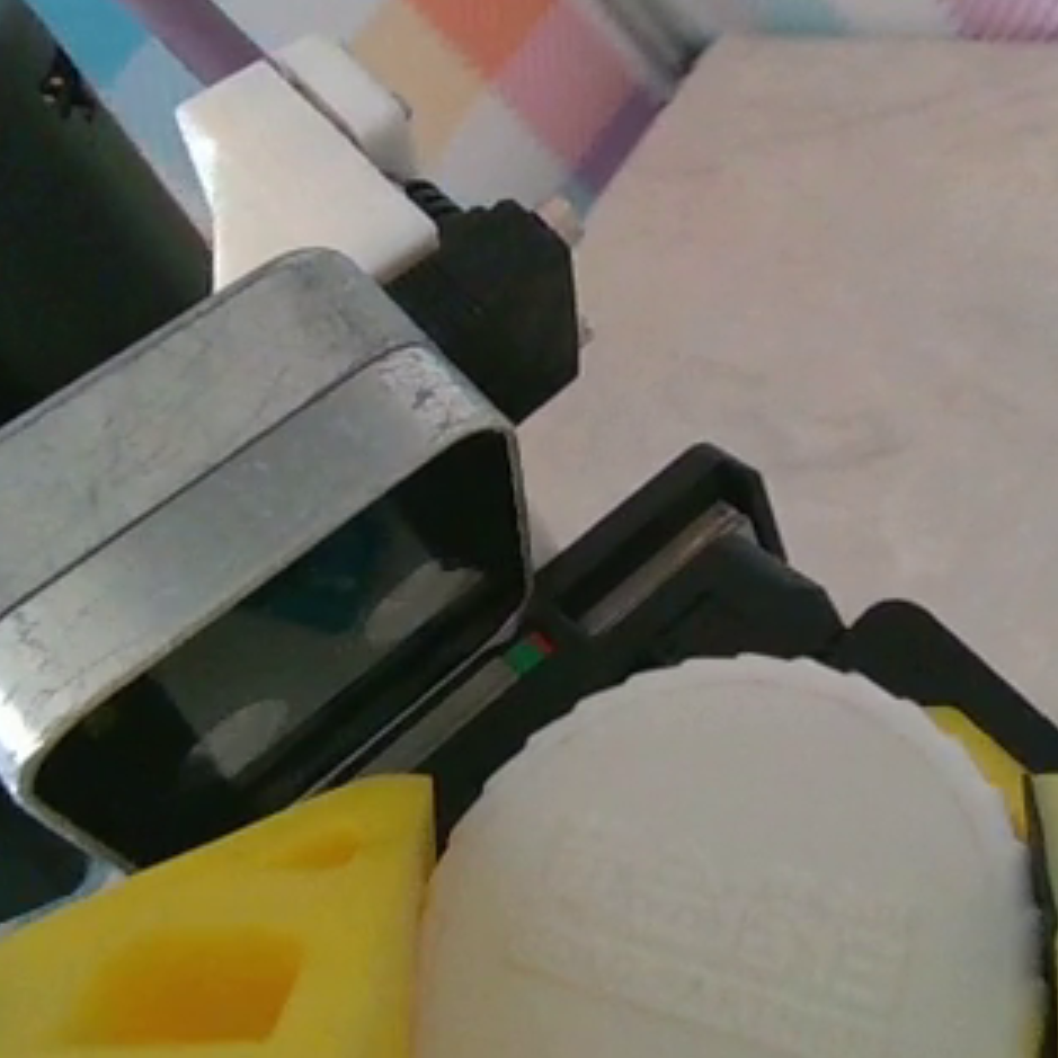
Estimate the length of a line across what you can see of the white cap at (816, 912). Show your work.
True size: about 3.7 cm
Endpoints: (427, 912), (1032, 912)
Size in pixels = 1032 - 427 = 605 px
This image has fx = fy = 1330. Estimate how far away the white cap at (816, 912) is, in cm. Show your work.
Distance from the camera = focal length * true size / size in pixels = 1330 * 3.7 / 605 = 8.1 cm
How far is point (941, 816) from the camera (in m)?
0.084
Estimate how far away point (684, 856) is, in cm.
8.3
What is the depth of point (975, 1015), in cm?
7.5
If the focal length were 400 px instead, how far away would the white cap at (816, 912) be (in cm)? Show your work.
Distance from the camera = focal length * true size / size in pixels = 400 * 3.7 / 605 = 2.4 cm
